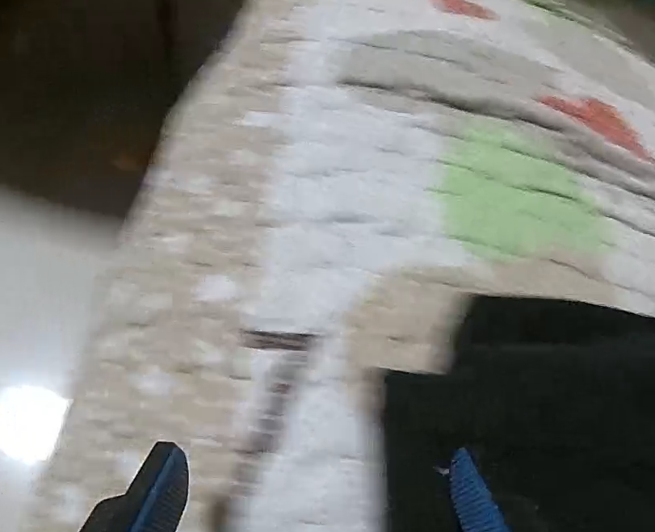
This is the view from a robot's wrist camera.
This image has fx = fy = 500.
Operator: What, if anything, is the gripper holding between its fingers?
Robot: Nothing appears to be held.
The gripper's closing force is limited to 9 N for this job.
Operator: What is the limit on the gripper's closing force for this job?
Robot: The gripper's closing force is limited to 9 N.
Operator: Camera-to-pixel (23, 341) range? Measure in inches.
Robot: 18.4 inches
Operator: Estimate the real-world distance between pixel (639, 161) and the quilt at (400, 163). Measure in inches.
Robot: 5.6 inches
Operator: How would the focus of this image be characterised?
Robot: Soft, with noticeable blur.
Operator: What's farther from the viewpoint: pixel (100, 448) or pixel (639, 161)?
Robot: pixel (639, 161)
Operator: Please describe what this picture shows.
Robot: The picture shows a patterned, quilted cover in white, beige, green, grey and red with a black cloth lying on it, two blue and black gripper tips at the bottom edge, and a shiny pale floor to the left.
Operator: Who's farther from the camera here, pixel (615, 132) or the quilt at (400, 163)?
Robot: pixel (615, 132)
